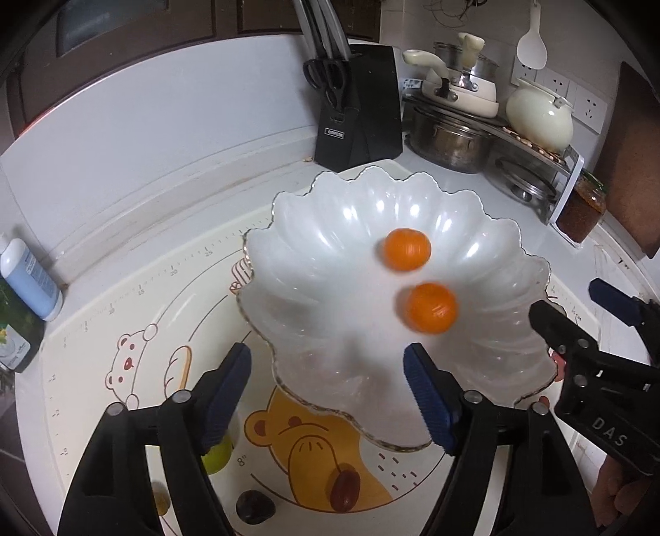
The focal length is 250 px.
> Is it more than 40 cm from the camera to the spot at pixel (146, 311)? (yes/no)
no
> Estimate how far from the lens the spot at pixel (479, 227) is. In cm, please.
roughly 25.4 cm
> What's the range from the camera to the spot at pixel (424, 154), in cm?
roughly 47.4 cm
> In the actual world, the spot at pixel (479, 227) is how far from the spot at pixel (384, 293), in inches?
roughly 5.7 in
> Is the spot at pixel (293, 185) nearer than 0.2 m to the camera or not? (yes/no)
no
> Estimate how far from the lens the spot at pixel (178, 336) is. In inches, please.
roughly 8.3 in
